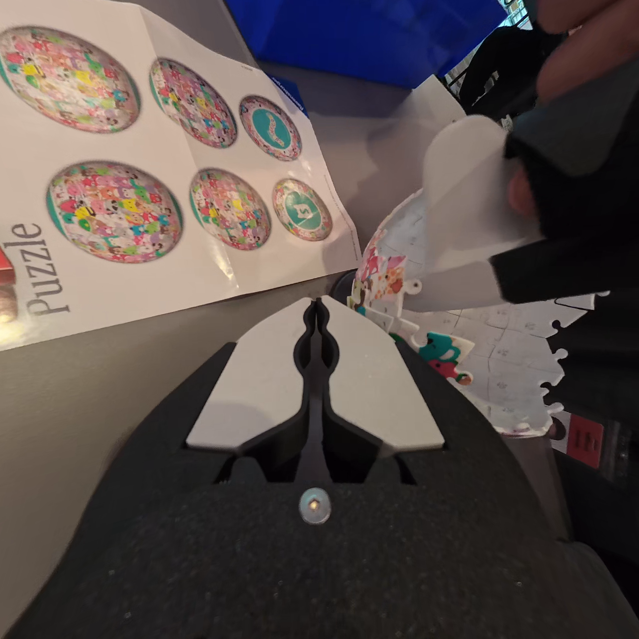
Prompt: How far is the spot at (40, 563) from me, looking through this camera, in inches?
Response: Its depth is about 3.1 in.

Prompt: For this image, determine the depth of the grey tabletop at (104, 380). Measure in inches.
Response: It's about 3.8 in away.

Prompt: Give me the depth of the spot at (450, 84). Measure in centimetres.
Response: Roughly 221.7 cm.

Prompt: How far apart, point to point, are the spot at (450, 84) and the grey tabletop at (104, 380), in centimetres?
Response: approx 311.8 cm

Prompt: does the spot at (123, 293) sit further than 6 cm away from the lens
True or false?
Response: true

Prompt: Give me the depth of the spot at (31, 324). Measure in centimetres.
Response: 8.9 cm or so.

